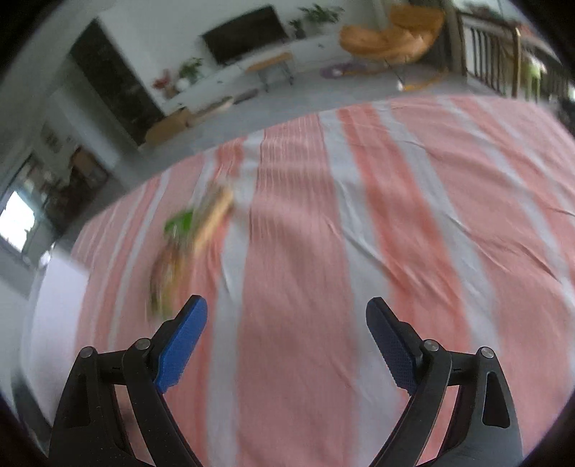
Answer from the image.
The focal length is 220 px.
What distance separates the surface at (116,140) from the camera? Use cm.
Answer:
277.0 centimetres
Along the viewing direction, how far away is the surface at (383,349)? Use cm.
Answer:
8.1 centimetres
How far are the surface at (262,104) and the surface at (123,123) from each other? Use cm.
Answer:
244.8 centimetres
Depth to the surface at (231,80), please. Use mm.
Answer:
2049 millimetres
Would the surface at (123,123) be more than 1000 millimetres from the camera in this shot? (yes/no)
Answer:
Yes
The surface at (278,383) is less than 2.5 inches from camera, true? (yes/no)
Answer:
No
